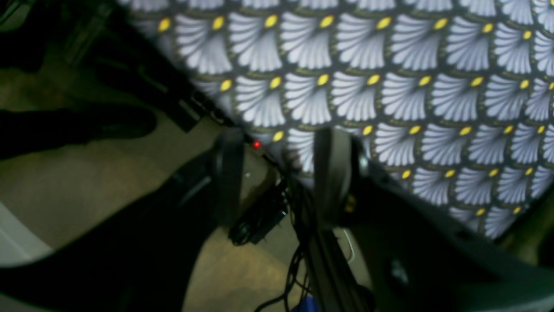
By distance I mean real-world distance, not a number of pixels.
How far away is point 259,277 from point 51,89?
110.0 centimetres

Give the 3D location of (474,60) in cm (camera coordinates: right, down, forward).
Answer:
(10.3, -5.2, 12.4)

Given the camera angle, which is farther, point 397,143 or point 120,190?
point 120,190

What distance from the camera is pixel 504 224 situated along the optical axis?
0.156 metres

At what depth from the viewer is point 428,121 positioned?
0.132 metres

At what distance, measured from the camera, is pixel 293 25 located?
0.117 m

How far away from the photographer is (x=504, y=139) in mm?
138

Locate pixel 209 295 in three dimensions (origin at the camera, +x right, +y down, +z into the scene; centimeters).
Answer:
(-32.6, 61.8, 105.7)

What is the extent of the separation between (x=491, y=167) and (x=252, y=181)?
835mm

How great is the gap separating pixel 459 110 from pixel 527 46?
0.153 feet

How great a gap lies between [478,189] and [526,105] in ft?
0.179

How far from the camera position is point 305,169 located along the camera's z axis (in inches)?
5.41

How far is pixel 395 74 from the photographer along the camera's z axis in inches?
4.92

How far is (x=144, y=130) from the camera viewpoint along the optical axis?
841mm

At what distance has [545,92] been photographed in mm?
131

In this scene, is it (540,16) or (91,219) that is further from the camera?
(91,219)

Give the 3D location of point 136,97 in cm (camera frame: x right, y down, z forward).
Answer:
(-53.2, -22.3, 86.2)

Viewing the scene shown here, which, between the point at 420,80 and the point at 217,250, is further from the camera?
the point at 217,250

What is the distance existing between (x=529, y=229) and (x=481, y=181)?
5.5 cm

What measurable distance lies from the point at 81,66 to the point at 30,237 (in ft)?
2.376

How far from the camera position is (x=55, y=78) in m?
0.840
